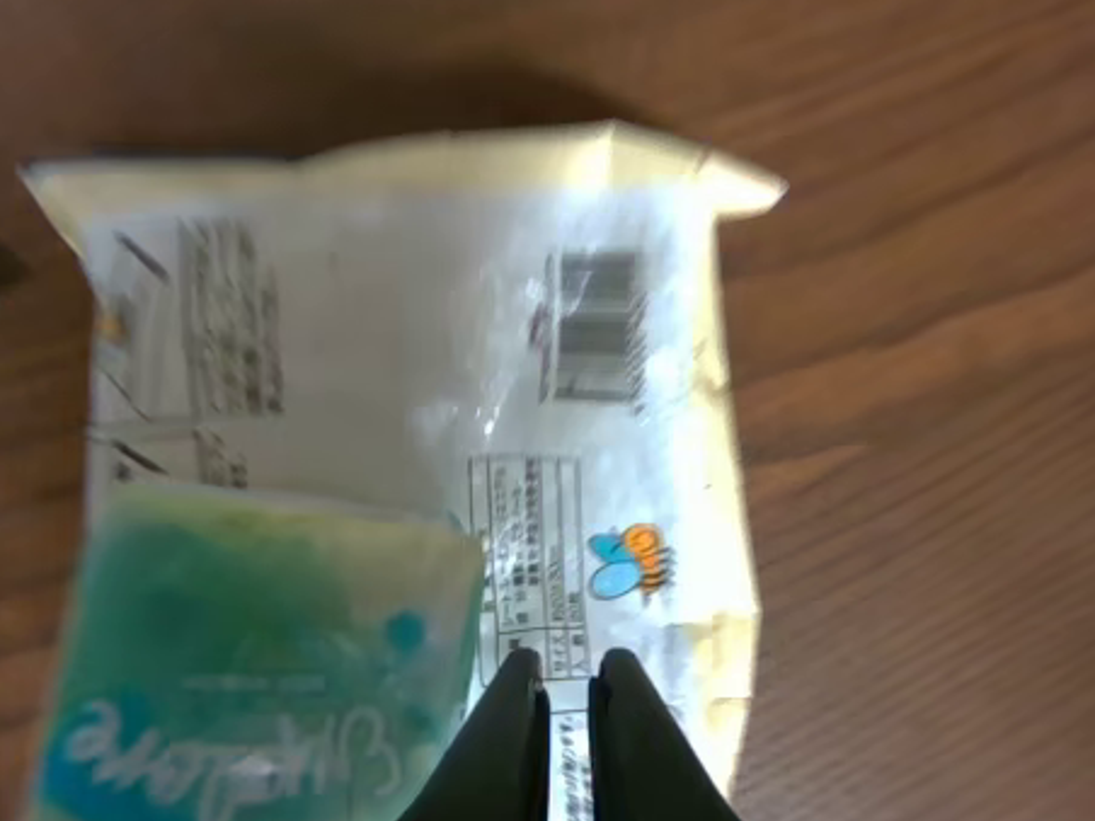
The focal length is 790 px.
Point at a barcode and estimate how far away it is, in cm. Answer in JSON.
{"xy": [597, 376], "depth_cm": 13.0}
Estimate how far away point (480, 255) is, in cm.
12.4
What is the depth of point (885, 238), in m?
0.193
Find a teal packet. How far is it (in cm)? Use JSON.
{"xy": [262, 681], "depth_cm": 9.8}
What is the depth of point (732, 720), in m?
0.137
